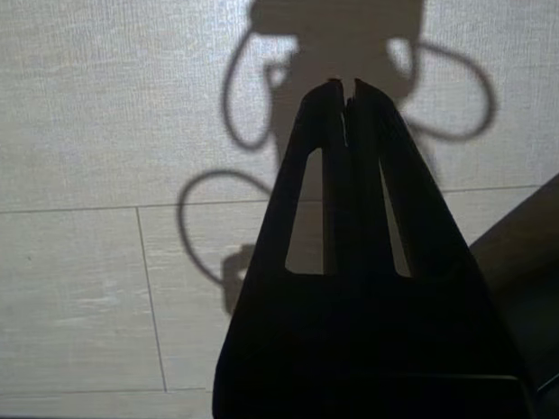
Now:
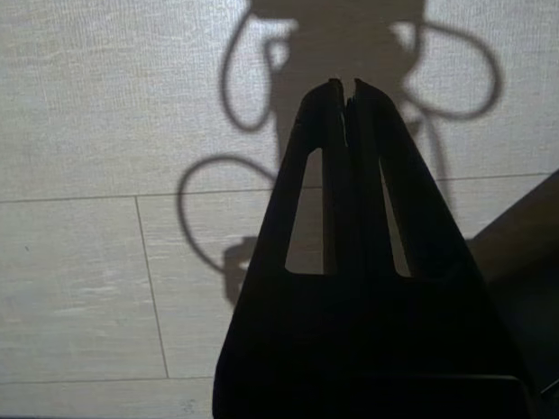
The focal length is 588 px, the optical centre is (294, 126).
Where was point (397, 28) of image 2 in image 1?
[393, 43]
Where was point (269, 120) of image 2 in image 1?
[268, 138]
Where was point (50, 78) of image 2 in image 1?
[55, 90]
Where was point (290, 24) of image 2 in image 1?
[290, 42]
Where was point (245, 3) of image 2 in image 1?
[246, 19]
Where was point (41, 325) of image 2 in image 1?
[41, 336]
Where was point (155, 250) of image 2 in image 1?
[155, 260]
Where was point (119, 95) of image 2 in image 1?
[122, 107]
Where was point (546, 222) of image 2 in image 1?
[540, 233]
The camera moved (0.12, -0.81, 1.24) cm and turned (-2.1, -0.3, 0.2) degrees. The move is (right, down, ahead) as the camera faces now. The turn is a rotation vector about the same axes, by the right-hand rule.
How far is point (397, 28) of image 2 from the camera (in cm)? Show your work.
In image 1: (393, 43)
Lens distortion: small
Without the rotation = (393, 43) rotated by (2.1, 0.3, -0.2) degrees = (396, 20)
Parallax in y = 20 - 28 = -8 px, too small to triangulate
Depth ~ 45.3 cm
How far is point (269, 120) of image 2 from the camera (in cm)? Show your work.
In image 1: (268, 138)
Lens distortion: small
Without the rotation = (268, 138) rotated by (2.1, 0.3, -0.2) degrees = (271, 117)
Parallax in y = 117 - 120 = -3 px, too small to triangulate
Depth ~ 47.9 cm
